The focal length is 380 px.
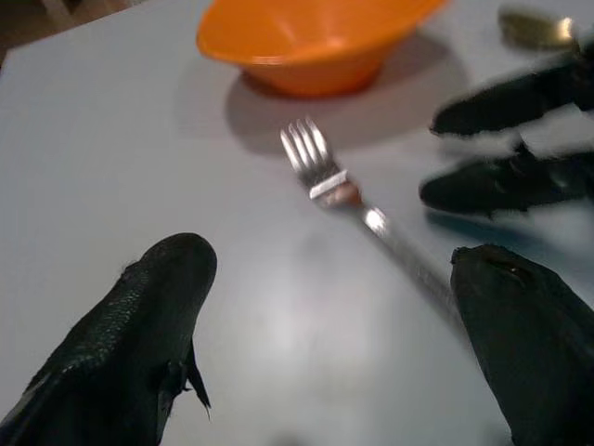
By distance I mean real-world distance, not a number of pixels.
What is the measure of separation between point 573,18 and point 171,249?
13.81 inches

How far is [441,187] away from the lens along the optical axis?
178 mm

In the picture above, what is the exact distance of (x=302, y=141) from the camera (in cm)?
24.8

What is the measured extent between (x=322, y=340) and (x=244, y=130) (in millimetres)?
170

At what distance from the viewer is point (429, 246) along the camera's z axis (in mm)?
188

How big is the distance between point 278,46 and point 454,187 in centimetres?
20.1

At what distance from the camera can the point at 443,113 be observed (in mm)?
209

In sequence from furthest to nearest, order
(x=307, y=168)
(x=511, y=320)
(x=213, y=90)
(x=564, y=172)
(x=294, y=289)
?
1. (x=213, y=90)
2. (x=307, y=168)
3. (x=294, y=289)
4. (x=564, y=172)
5. (x=511, y=320)

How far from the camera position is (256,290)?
19.0 cm

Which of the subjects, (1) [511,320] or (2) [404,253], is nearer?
(1) [511,320]

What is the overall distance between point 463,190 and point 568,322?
0.111 meters

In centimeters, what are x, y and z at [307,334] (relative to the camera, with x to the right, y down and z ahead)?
(0.3, 5.0, 17.2)

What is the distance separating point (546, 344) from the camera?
6.5 centimetres

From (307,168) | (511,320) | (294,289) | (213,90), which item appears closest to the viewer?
(511,320)

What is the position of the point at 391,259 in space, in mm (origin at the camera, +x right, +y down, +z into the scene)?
(45, 17, 187)

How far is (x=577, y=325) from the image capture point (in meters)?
0.062

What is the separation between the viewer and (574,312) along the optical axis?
6.4cm

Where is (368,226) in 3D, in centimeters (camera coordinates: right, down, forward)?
(3.6, 0.1, 20.2)

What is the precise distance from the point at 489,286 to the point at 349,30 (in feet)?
0.910

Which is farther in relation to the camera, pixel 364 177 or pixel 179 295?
pixel 364 177

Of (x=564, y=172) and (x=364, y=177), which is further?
(x=364, y=177)

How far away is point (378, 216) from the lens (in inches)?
8.07

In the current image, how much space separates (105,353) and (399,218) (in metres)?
0.167
